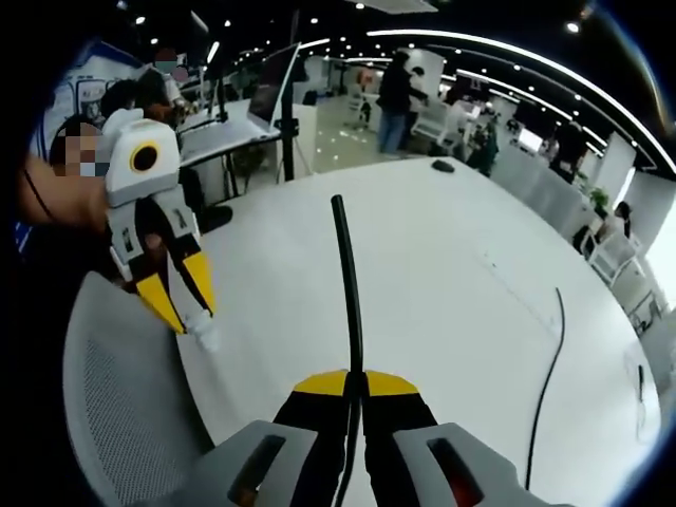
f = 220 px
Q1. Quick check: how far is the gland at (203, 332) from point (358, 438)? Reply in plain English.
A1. Taking depth into account, the gland at (203, 332) and point (358, 438) are 8.2 inches apart.

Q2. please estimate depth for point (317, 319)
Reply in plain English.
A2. From the look of it, point (317, 319) is 12.3 inches from the camera.

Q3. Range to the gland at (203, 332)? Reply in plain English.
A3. The gland at (203, 332) has a depth from the camera of 5.0 inches.

